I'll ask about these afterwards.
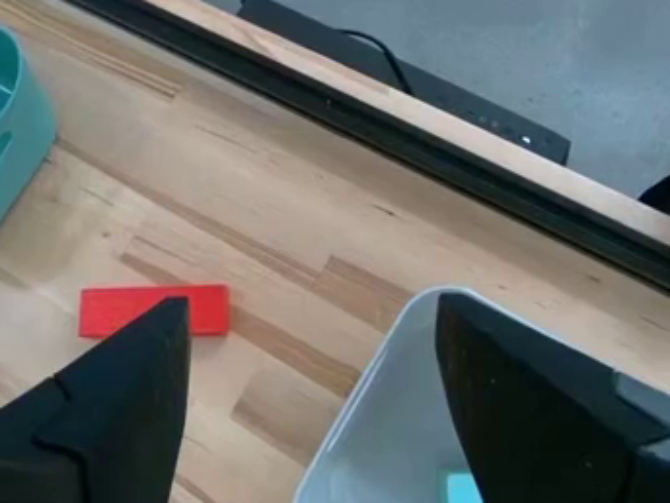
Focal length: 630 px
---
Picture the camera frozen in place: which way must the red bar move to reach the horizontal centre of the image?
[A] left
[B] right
B

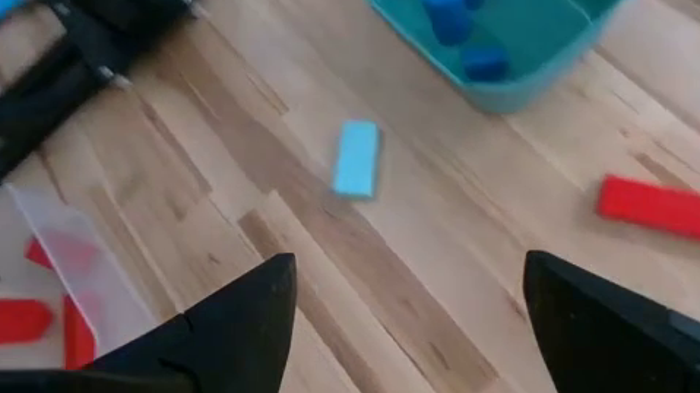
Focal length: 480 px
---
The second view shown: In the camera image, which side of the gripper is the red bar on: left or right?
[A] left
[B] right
B

